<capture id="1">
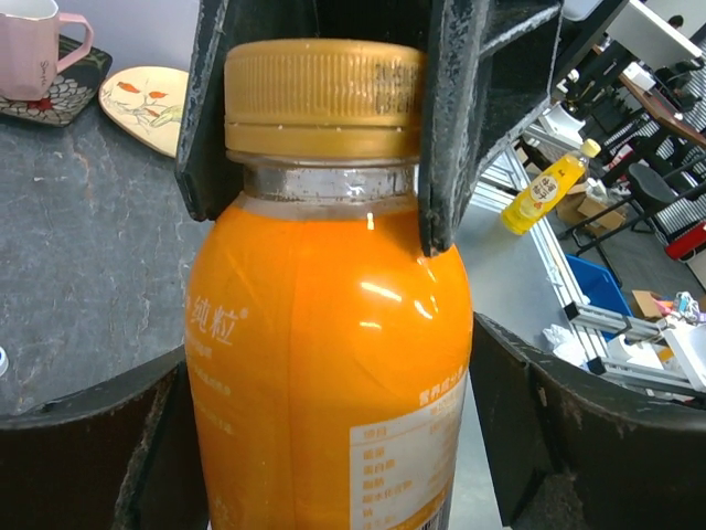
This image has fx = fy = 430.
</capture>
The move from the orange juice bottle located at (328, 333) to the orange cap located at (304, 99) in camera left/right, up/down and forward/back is 0 cm left, 4 cm up and 0 cm forward.
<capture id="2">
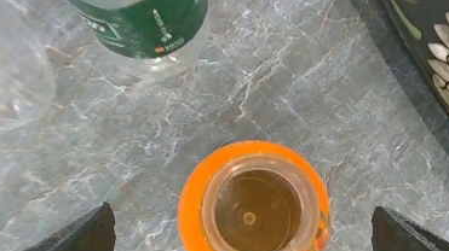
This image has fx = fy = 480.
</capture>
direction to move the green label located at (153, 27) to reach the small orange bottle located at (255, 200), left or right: right
